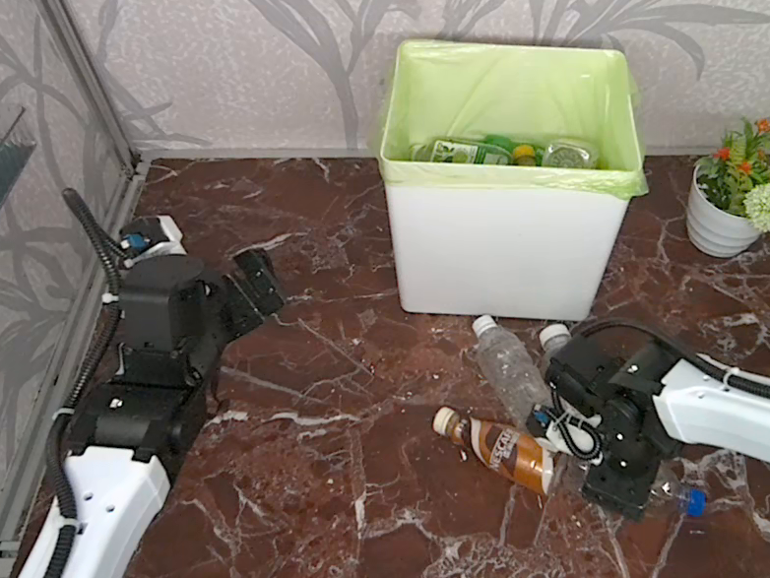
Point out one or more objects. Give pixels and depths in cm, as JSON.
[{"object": "potted plant white pot", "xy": [740, 194], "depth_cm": 100.4}]
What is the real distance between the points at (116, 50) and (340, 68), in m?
0.343
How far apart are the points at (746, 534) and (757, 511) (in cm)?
3.3
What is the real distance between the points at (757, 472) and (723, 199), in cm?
37.8
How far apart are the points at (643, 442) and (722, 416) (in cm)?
13.7
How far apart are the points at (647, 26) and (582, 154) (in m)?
0.333
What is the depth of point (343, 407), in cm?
94.7
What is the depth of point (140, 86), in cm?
116.9
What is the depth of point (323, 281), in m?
1.082
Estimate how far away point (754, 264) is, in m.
1.100
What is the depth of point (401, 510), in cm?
86.3
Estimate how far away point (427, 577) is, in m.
0.813
